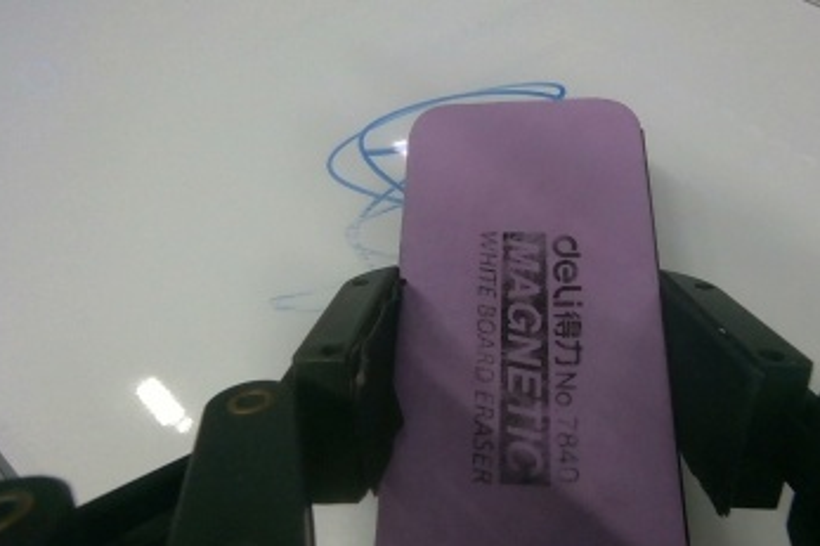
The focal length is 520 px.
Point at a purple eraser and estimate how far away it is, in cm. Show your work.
Pixel: (532, 481)
Edges: (400, 333), (660, 333)
Apparent size = 660 − 400 = 260 px
True size ≈ 4.3 cm
Distance = focal length × true size / apparent size = 520 × 4.3 / 260 = 8.6 cm
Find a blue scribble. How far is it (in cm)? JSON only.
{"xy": [358, 152], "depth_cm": 14.6}
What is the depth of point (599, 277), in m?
0.086
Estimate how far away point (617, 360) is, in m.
0.082
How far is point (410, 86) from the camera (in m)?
0.153
